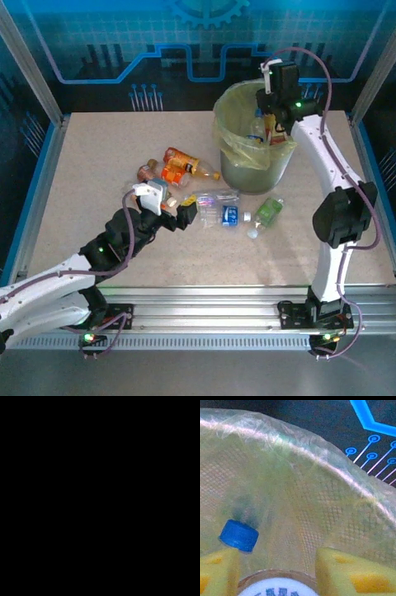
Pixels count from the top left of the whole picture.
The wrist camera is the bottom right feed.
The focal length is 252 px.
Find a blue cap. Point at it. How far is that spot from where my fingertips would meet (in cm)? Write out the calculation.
Where the fingertips would meet: at (277, 559), depth ≈ 9.3 cm
Blue cap: at (239, 536), depth ≈ 19.8 cm
Ahead = object depth − fingertip depth = 19.8 − 9.3 = 10.5 cm
Right of the fingertips ≈ -2.9 cm
Down from the fingertips ≈ 2.0 cm
Total distance = √(ahead² + right² + down²) = √(10.5² + (-2.9)² + 2.0²) = 11.1 cm
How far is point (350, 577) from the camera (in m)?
0.068
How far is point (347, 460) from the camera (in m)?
0.138
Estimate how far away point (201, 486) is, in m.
0.171
